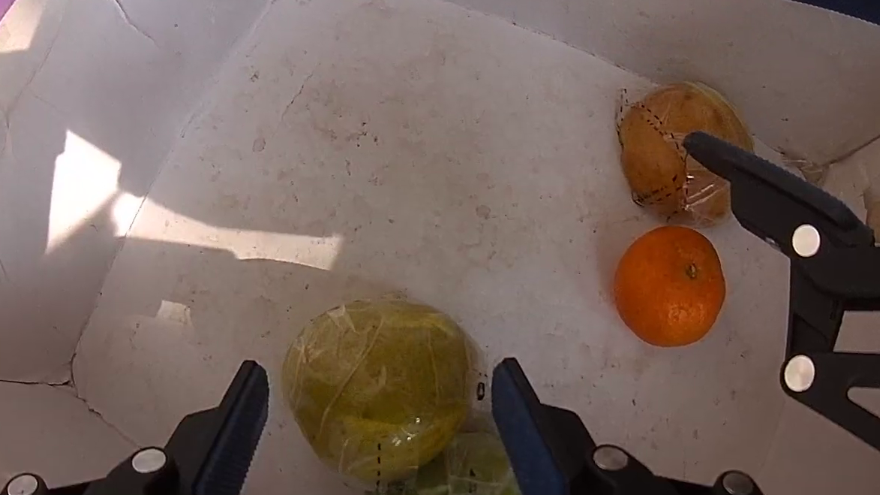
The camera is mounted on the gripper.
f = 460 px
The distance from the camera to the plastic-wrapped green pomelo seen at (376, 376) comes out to 4.7 inches.
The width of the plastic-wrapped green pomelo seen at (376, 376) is 2.1 inches.
